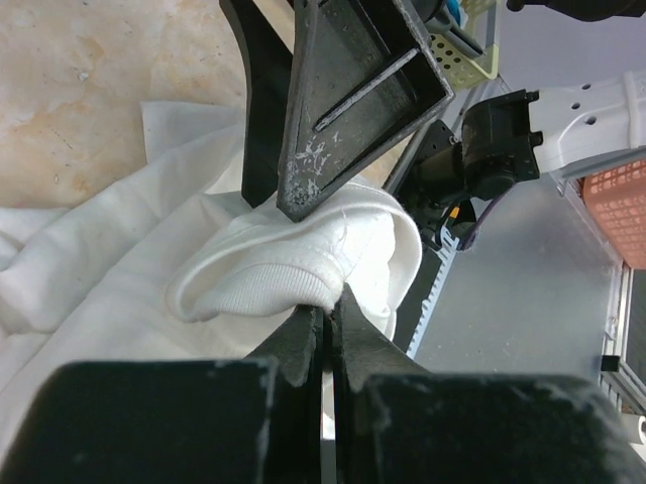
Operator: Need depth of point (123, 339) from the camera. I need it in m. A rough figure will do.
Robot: From where the picture was taken, point (123, 339) is about 0.23 m away.
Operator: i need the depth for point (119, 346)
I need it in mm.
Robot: Point (119, 346) lies at roughly 232 mm from the camera.
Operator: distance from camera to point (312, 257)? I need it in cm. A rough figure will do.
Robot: Seen from the camera, point (312, 257) lies at a depth of 12 cm.
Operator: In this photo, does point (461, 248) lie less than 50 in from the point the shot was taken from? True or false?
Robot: True
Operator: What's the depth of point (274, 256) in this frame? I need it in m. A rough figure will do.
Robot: Point (274, 256) appears at a camera distance of 0.12 m.
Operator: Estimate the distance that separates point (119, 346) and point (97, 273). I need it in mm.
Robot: The estimated distance from point (97, 273) to point (119, 346) is 53 mm.
